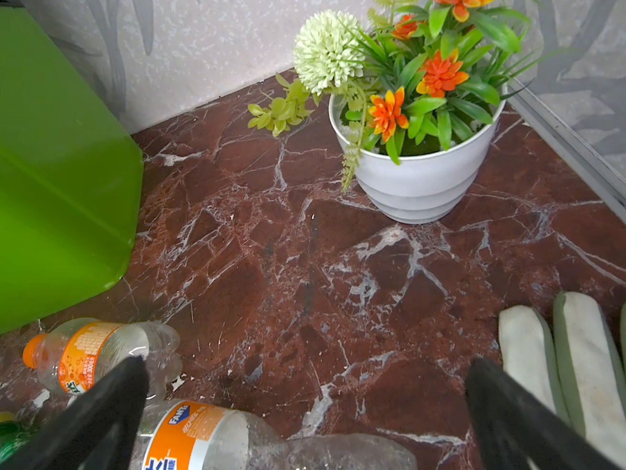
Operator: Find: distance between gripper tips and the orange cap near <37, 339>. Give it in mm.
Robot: around 350 mm
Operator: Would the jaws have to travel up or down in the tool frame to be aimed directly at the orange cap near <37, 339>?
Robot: down
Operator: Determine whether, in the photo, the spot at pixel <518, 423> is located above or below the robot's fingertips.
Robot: below
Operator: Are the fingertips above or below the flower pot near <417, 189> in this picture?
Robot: below
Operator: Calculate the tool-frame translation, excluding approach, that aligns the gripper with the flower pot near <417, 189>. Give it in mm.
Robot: 90 mm to the right, 24 mm down
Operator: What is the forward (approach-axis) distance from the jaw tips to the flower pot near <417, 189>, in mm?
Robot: around 155 mm
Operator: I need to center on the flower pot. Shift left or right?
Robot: right
